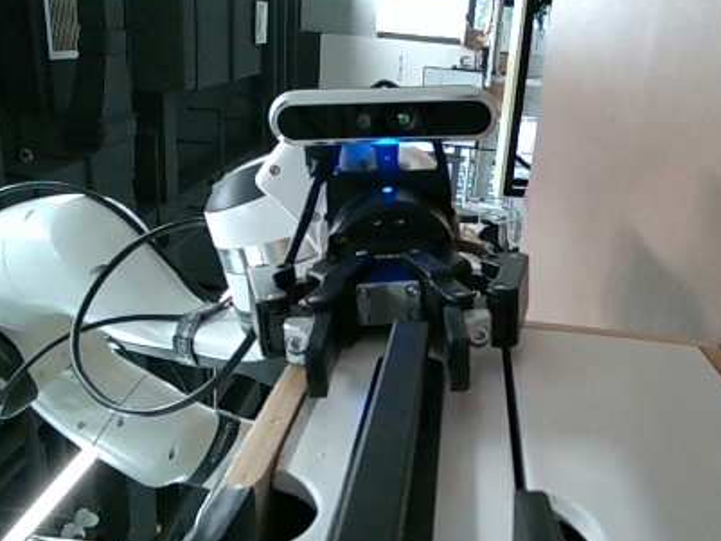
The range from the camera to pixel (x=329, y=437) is 24.0 centimetres.
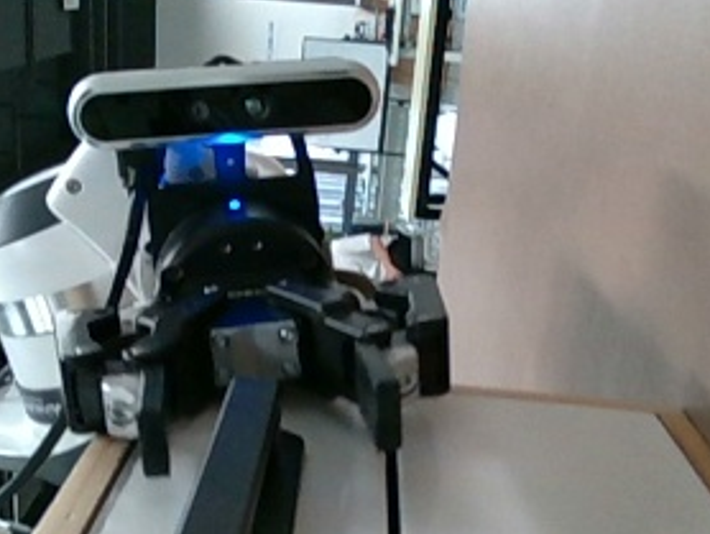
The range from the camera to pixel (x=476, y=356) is 93.4 centimetres.
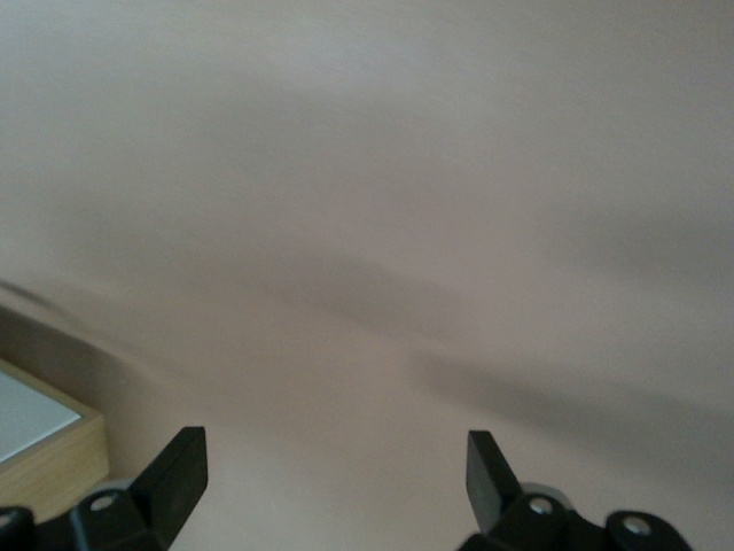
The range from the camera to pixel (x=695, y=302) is 19.1 centimetres.
